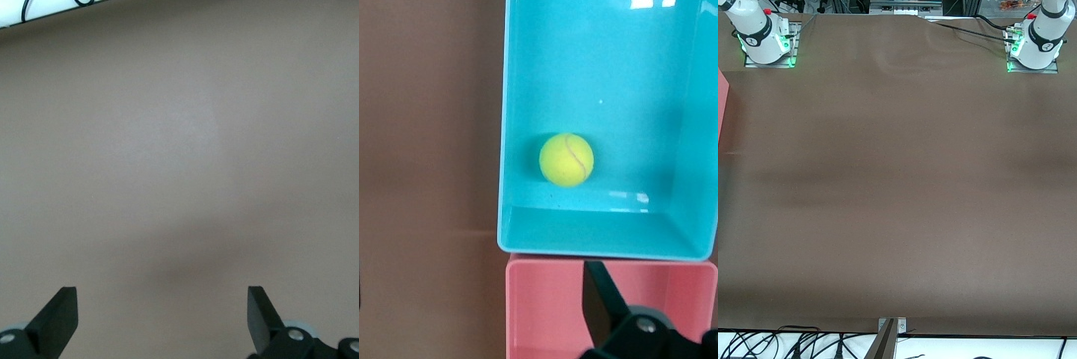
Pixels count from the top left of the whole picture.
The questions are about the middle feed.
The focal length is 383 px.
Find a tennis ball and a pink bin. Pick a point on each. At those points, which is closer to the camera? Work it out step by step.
Tennis ball: pixel (565, 160), depth: about 44.4 cm
Pink bin: pixel (546, 307), depth: about 56.1 cm
Compare the depths: 44.4 < 56.1
Closer to the camera: tennis ball
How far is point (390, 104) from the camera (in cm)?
50.3
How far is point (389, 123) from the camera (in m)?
0.509
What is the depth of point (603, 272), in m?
0.136
